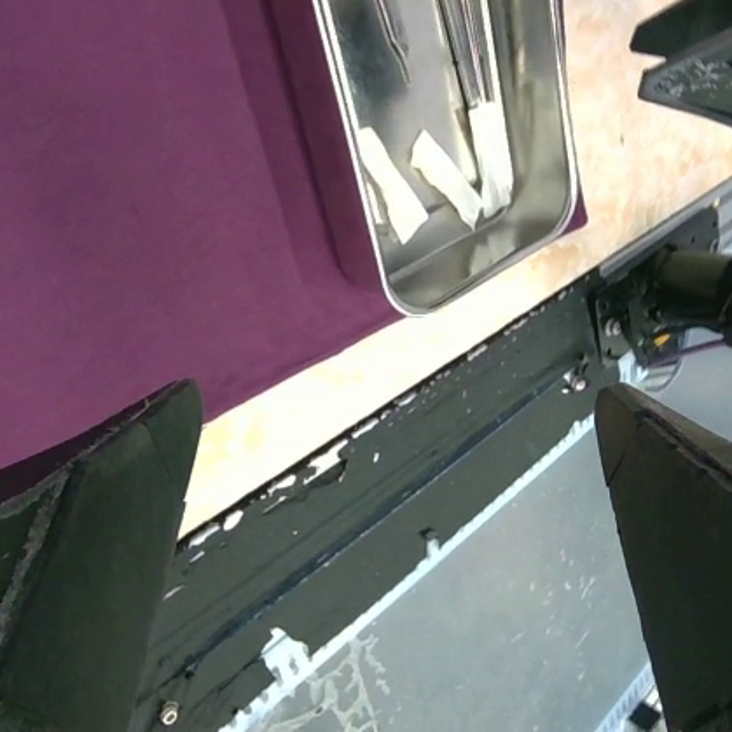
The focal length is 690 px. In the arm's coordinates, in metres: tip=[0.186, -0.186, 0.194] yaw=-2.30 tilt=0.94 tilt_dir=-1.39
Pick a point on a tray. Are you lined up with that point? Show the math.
Tray: pixel (376, 259)
Going straight down, the gripper lands at: (125, 301)
Offset right in the picture ≈ 0.105 m
Offset up in the picture ≈ 0.013 m
Picture right, in the arm's axes = (cos(yaw), sin(yaw)) = (cos(-2.30), sin(-2.30)) = (-0.666, -0.746)
Picture up, in the arm's axes = (-sin(yaw), cos(yaw)) = (0.746, -0.666)
Move = offset right × picture right + offset up × picture up = 0.105 × (-0.666, -0.746) + 0.013 × (0.746, -0.666) = (-0.060, -0.087) m
New position = tip + move = (0.186, -0.186) + (-0.060, -0.087) = (0.126, -0.273) m
Length of the move = √((-0.060)² + (-0.087)²) = 0.106 m
Lined up (within 0.02 m)? 0.106 ≥ 0.02, so no
